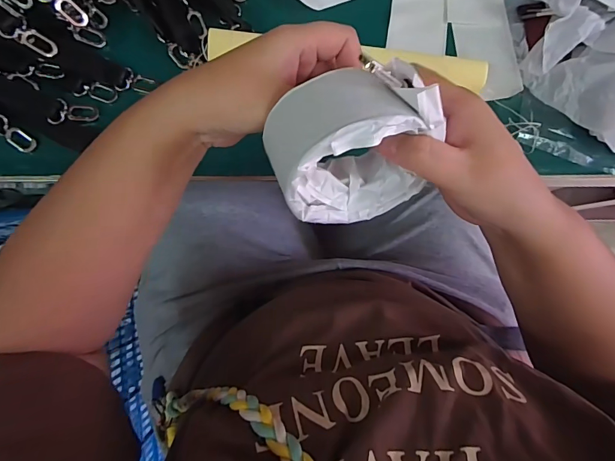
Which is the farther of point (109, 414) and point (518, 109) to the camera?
point (518, 109)

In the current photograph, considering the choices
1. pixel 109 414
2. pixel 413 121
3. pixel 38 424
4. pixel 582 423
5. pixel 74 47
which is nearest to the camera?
pixel 413 121

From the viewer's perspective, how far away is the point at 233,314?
16.68 inches

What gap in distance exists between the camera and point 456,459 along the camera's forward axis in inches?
8.47

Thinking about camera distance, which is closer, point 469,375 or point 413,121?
point 413,121

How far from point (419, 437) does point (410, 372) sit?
3.9cm

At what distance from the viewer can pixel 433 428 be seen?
22.6 centimetres

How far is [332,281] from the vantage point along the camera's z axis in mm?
391

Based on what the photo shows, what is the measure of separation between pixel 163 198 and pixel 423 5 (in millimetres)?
343

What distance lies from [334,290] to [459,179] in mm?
177

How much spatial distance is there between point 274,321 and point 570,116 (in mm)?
350

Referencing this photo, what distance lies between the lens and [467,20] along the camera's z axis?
1.317 ft

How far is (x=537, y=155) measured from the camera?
38.9 cm

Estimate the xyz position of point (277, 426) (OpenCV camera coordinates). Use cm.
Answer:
(-1.7, 11.1, 23.3)

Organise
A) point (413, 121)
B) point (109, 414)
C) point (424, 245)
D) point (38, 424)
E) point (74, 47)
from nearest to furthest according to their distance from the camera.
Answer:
point (413, 121) → point (38, 424) → point (109, 414) → point (74, 47) → point (424, 245)

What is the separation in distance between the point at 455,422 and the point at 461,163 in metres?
0.14

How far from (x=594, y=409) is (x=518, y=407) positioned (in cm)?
4.4

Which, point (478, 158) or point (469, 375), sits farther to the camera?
point (469, 375)

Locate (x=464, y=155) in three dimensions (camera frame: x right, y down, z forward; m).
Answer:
(0.088, -0.042, 0.215)

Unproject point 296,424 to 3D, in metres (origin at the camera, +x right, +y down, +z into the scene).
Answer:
(-0.006, 0.114, 0.241)

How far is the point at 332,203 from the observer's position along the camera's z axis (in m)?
0.24

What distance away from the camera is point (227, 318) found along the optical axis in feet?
1.40

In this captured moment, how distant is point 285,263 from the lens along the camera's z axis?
1.531 ft
